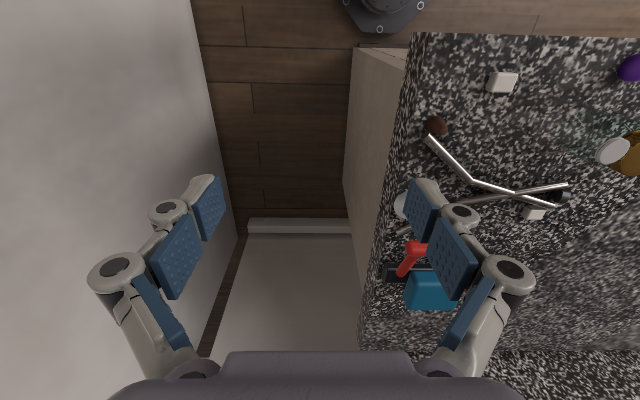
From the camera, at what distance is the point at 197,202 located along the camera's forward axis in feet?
0.371

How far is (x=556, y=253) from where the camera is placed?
0.502 metres

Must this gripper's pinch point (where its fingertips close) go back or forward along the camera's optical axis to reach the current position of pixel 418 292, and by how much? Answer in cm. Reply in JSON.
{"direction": "forward", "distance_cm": 28.9}

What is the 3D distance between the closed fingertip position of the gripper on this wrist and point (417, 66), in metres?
0.288

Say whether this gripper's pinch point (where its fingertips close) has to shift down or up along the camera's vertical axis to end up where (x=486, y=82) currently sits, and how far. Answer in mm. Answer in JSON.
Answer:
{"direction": "up", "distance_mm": 148}

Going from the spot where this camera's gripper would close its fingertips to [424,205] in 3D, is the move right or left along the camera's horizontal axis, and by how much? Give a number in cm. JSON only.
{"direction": "right", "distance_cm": 5.2}

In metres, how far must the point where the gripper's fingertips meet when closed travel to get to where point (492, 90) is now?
0.311

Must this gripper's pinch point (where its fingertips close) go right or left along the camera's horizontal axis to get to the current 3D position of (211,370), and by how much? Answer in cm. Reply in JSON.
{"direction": "left", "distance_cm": 2.2}

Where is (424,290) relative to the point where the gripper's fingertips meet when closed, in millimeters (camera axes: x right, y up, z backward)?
(176, -152, -286)

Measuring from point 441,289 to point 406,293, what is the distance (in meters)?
0.060

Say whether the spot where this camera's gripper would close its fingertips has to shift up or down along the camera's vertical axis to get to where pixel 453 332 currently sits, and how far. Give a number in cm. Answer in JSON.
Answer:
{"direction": "down", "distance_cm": 3.7}

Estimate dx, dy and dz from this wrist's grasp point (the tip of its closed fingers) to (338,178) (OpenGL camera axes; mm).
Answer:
(107, 119, -1309)

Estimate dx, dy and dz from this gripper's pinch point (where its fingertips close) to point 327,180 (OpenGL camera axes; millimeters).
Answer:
(45, 108, -1315)

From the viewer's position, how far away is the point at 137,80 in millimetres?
709

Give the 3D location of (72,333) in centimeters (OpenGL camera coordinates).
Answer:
(-50.4, -27.2, -52.4)

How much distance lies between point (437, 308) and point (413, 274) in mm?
84

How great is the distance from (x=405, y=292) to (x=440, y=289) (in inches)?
2.43

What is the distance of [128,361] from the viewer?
0.685m

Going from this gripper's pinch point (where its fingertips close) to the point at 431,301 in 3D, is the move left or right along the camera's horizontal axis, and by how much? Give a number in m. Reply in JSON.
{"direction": "right", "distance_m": 0.195}

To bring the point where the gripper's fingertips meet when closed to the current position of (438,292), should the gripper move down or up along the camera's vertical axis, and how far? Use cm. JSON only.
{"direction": "down", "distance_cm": 15.7}
